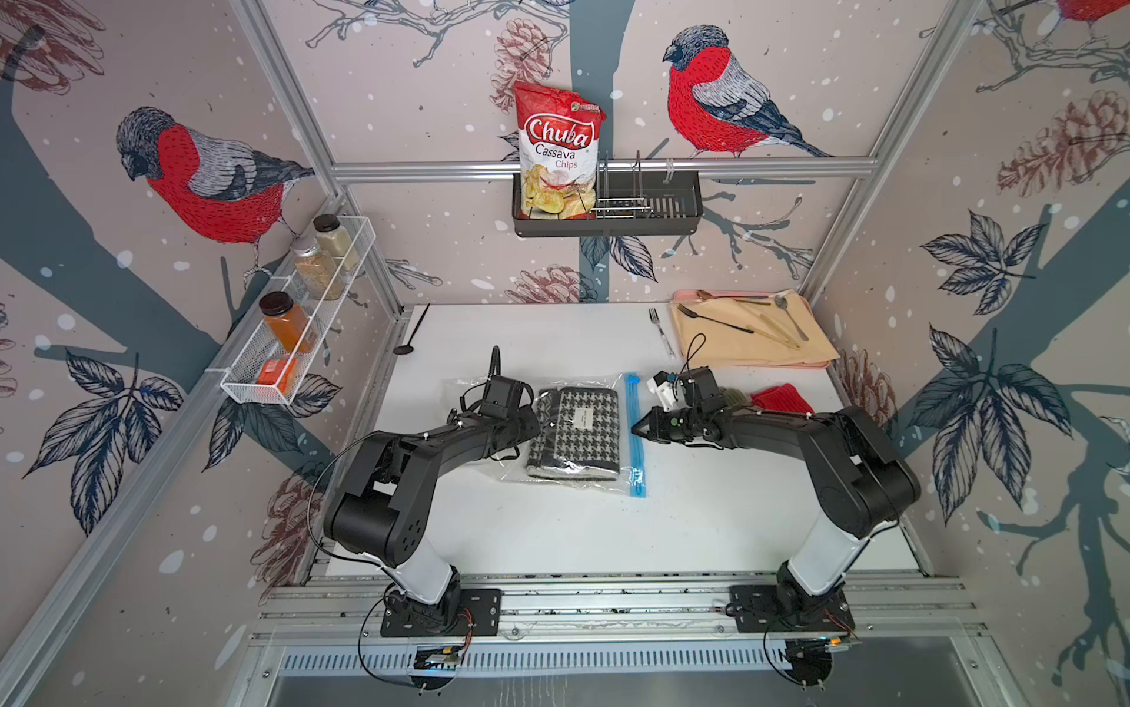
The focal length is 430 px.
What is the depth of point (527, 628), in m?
0.734
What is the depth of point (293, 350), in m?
0.679
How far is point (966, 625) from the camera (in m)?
0.733
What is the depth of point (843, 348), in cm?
110.6
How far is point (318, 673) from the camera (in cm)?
70.5
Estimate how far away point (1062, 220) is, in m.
0.602
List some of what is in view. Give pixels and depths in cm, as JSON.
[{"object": "pink tray under placemat", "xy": [678, 298], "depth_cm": 125.4}, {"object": "red Chuba cassava chips bag", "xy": [557, 130], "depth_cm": 79.7}, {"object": "silver spoon on placemat", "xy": [781, 301], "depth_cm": 122.9}, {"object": "orange spice jar black lid", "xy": [289, 326], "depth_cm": 68.0}, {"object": "copper spoon on placemat", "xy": [703, 295], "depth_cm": 124.1}, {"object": "tan spice jar", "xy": [318, 270], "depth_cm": 76.1}]
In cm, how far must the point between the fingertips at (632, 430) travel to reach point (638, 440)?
2.5
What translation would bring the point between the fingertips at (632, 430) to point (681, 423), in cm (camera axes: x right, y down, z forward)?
8.0, -3.7, -11.2
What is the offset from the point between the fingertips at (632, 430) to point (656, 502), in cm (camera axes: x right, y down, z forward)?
4.1, 13.1, -6.6
